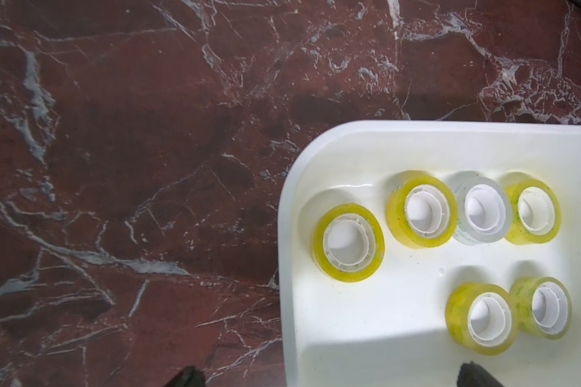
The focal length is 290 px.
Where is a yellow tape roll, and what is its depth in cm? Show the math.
Location: (479, 313)
Endpoints: (445, 317), (518, 321)
Apparent span = √((518 − 445)² + (321 − 317)²) = 73 px
Physical span ≈ 5.1 cm
Depth = focal length × physical span / apparent span = 290 × 5.1 / 73 = 20.3 cm
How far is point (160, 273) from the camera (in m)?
0.177
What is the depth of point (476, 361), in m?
0.214
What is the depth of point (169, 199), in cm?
18.3
